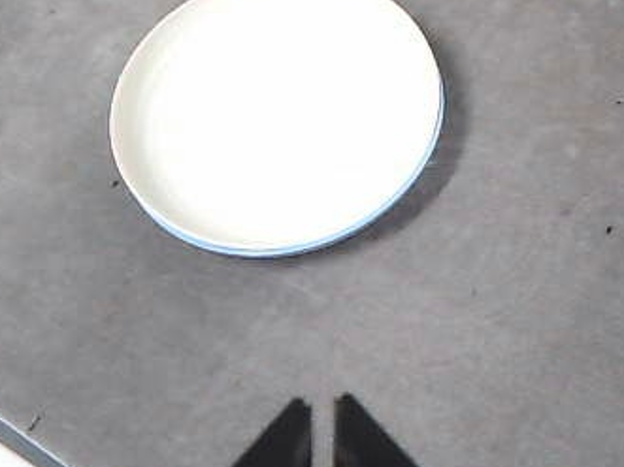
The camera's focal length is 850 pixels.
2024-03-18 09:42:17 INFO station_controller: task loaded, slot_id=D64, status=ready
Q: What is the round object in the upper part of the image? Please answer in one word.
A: Plate
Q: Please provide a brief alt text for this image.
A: White plate with blue rim on grey surface
Q: Along the viewing direction, how far away is the white plate near (270,104)?
A: That's 54.0 cm.
Q: Compute the depth of the point at (117,153) in camera coordinates.
A: Around 51.8 cm.
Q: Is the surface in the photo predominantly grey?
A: Yes, the surface is predominantly grey.
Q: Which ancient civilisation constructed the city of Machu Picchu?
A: Machu Picchu was constructed by the Inca civilisation.
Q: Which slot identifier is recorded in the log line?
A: The recorded slot identifier is D64.
Q: How long would a straight line from the white plate near (270,104) to the point at (117,153) be?
A: About 10.0 cm.
